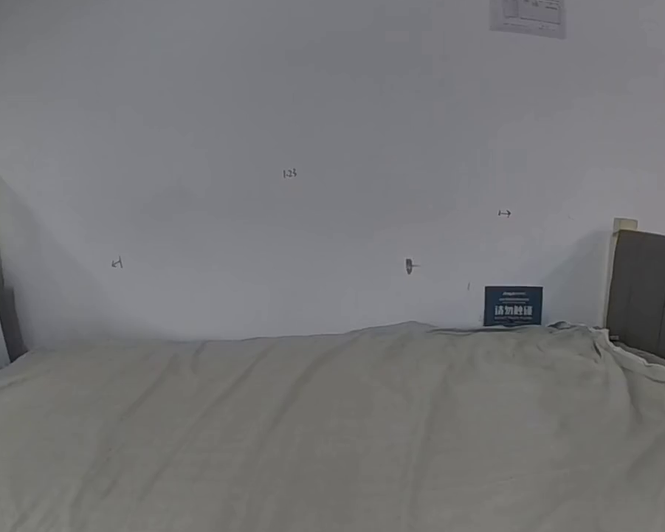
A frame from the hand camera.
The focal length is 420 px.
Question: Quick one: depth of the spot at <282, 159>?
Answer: Around 1233 mm.

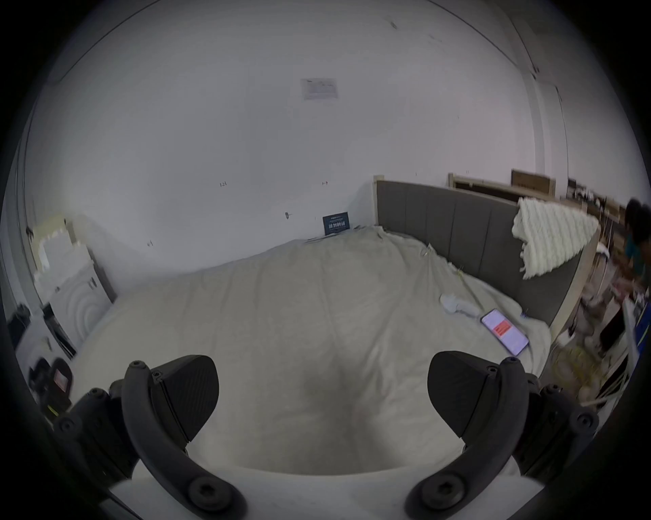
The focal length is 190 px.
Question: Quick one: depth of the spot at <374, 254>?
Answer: Around 852 mm.

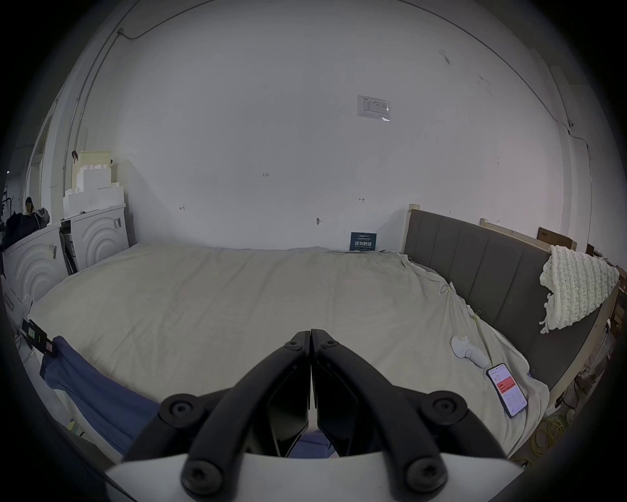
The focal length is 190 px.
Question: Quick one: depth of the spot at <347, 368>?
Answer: Around 65 mm.

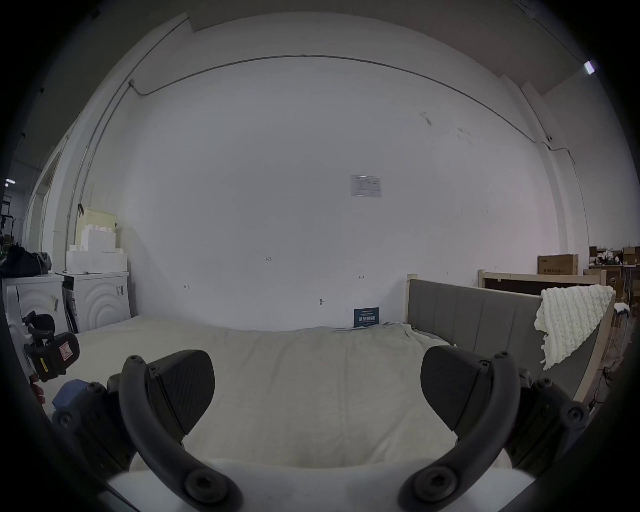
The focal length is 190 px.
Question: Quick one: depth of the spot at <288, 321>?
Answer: Around 1186 mm.

